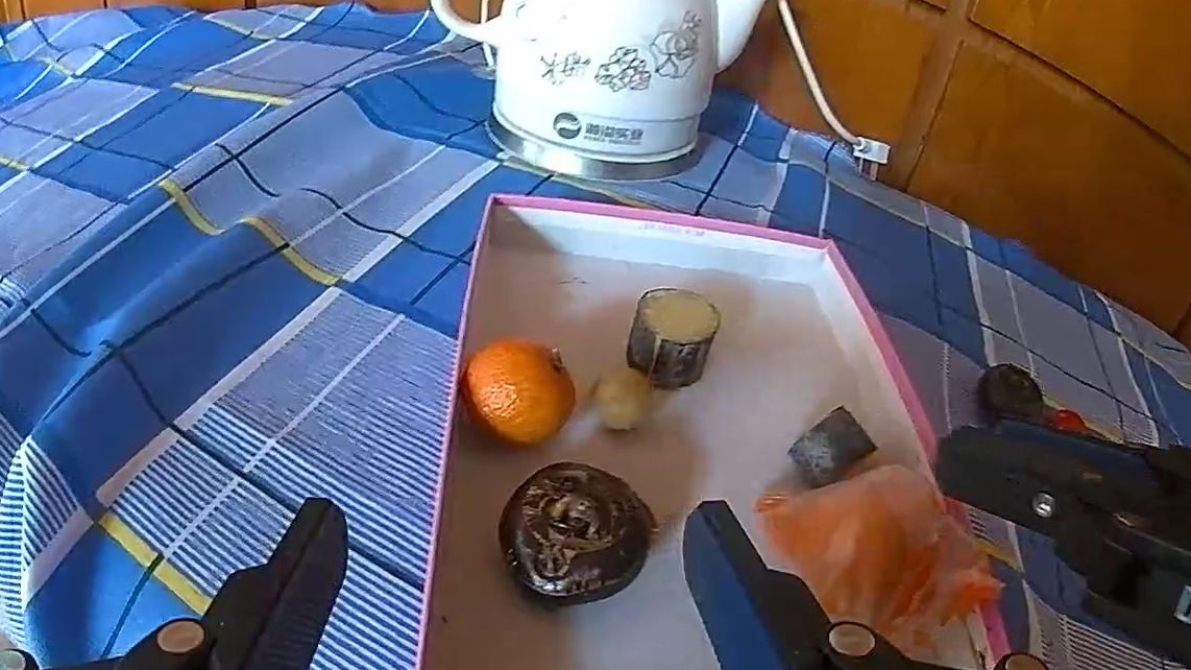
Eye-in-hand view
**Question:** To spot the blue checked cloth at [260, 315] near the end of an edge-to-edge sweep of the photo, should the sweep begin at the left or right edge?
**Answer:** right

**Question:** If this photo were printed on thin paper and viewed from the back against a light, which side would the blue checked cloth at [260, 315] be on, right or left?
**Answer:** right

